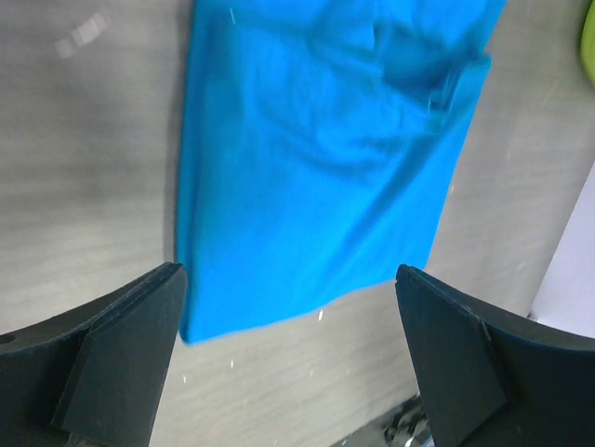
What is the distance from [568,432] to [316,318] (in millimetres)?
244

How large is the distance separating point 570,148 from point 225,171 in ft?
1.643

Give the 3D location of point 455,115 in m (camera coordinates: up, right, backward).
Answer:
(0.077, 0.110, -0.254)

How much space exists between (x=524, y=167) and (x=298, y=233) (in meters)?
0.341

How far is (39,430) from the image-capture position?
0.067 meters

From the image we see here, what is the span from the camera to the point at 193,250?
0.628 ft

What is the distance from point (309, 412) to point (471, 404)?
0.296 metres

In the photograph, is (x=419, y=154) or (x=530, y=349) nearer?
(x=530, y=349)

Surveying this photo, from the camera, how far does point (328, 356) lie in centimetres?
33.2

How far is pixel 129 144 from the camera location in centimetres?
16.8

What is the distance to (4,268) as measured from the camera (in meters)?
0.158

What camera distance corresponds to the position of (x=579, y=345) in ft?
0.212

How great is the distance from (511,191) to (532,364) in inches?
16.51

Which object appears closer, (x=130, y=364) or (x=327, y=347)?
(x=130, y=364)

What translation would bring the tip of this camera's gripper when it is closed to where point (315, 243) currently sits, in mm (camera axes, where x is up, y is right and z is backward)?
(7, 14, -80)

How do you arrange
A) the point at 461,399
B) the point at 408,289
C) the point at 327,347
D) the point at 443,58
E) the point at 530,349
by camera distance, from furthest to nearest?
the point at 327,347
the point at 443,58
the point at 408,289
the point at 461,399
the point at 530,349

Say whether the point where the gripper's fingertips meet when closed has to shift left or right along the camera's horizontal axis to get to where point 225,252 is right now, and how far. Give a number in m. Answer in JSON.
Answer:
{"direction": "left", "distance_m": 0.036}

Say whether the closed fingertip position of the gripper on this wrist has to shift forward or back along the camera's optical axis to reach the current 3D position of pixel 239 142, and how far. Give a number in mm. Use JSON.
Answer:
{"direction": "forward", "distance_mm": 27}

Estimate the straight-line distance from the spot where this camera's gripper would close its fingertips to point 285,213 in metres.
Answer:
0.061

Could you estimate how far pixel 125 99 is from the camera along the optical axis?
160 mm

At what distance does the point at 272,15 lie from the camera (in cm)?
16.7

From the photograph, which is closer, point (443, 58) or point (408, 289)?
point (408, 289)

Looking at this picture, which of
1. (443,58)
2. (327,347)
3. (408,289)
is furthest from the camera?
(327,347)

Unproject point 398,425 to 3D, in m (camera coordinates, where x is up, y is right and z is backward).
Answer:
(-0.259, 0.130, -0.470)

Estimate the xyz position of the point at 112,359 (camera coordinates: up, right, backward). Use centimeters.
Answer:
(-3.3, -4.6, -8.9)

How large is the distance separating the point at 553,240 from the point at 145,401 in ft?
2.180

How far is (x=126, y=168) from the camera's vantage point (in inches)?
6.75
